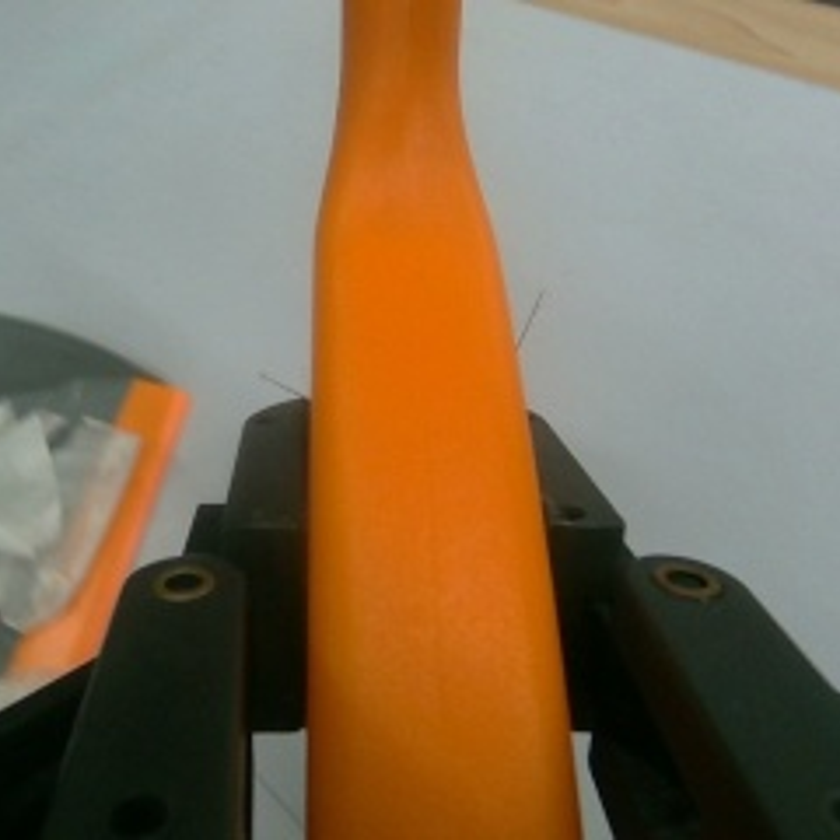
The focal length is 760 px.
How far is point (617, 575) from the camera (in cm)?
7.5
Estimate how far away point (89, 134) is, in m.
0.310
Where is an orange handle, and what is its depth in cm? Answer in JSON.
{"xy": [439, 708], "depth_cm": 6.6}
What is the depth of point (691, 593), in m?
0.070
